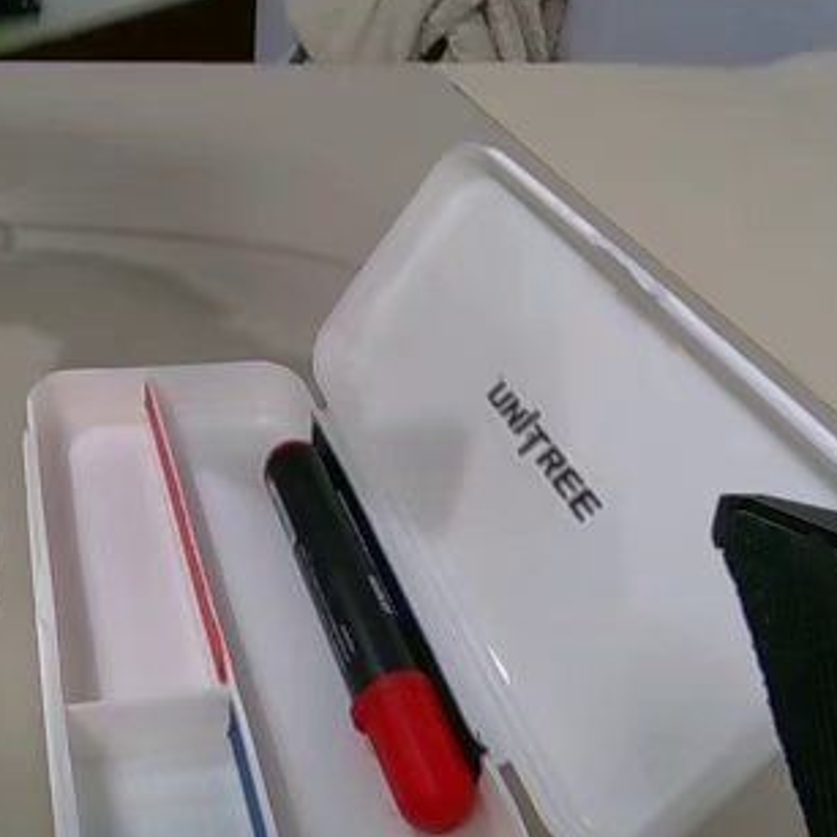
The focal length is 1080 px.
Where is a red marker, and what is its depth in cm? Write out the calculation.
Location: (393, 710)
Edge pixels: (335, 652), (399, 622)
Span in pixels = √((399 − 335)² + (652 − 622)²) = 71 px
True span ≈ 1.6 cm
Distance from the camera = focal length × true span ÷ span in pixels = 1080 × 1.6 ÷ 71 = 24.3 cm
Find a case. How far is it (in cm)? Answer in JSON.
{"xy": [541, 423], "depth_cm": 25.1}
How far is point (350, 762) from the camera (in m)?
0.232
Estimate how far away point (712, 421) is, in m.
0.209
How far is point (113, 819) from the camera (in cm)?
21.5
